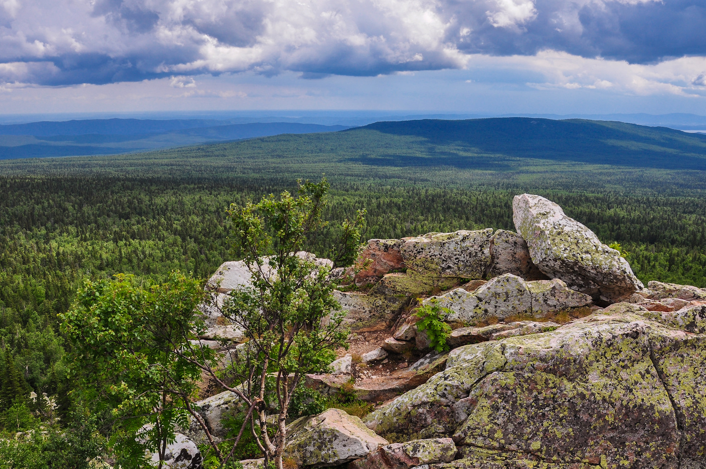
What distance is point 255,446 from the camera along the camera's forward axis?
2212 cm

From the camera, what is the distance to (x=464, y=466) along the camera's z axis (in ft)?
55.5

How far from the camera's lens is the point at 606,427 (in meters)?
17.3

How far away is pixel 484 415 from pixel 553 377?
3115mm

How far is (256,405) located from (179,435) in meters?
8.94

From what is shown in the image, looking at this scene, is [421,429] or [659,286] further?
[659,286]

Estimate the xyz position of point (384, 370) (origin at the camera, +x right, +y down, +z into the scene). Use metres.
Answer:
(1.91, 8.30, 27.49)

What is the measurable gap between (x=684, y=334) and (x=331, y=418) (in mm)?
15048

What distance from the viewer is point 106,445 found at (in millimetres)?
30753

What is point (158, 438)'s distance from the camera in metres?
19.9

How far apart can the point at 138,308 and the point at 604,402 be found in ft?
60.0

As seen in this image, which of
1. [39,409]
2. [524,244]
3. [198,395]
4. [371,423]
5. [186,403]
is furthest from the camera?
[39,409]

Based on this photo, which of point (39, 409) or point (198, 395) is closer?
point (198, 395)

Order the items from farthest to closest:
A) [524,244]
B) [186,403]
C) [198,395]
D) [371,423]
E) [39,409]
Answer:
[39,409] → [524,244] → [198,395] → [371,423] → [186,403]

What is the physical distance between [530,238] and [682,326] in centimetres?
1590

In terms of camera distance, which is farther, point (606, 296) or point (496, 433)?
point (606, 296)

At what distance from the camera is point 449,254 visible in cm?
3771

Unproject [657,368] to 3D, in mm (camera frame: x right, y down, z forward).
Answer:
(11990, 5301, 18247)

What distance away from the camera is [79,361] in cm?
1728

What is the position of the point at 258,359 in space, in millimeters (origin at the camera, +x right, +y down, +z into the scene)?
(-3953, 5200, 18356)

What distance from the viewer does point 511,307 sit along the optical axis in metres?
28.9

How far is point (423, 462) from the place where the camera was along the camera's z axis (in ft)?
56.0

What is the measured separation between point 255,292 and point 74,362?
7.64 meters
